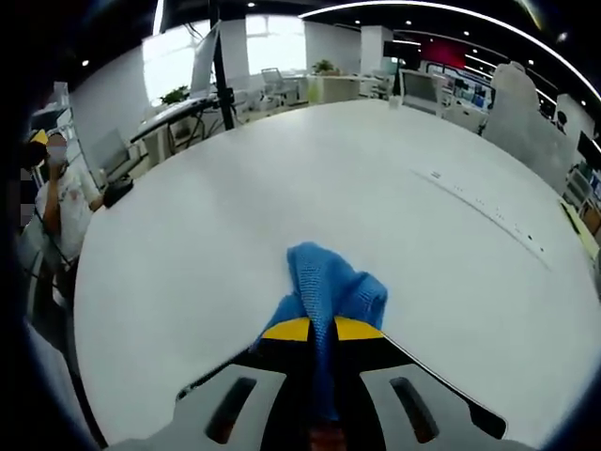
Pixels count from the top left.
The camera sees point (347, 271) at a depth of 12.8 cm.
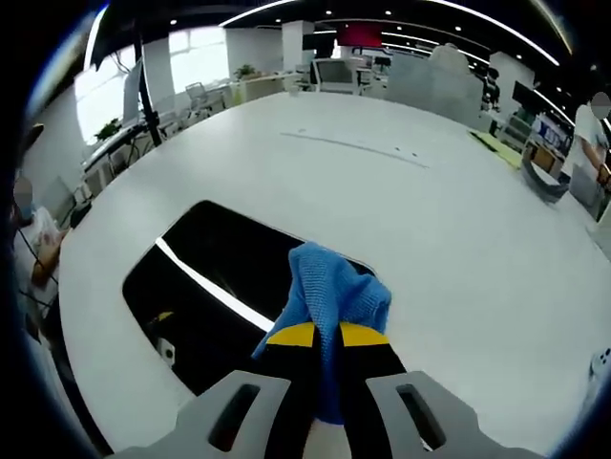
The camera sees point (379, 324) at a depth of 11.5 cm.
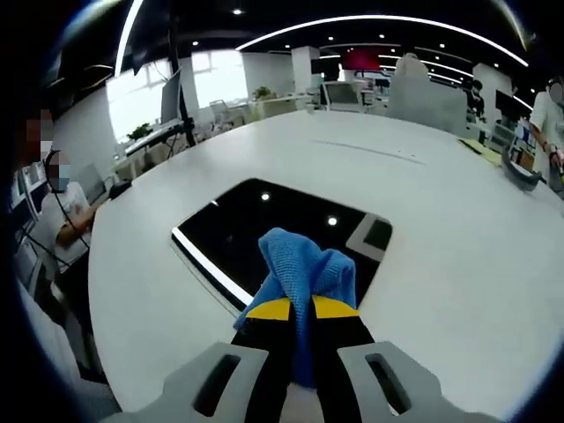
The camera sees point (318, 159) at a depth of 34.4 cm.
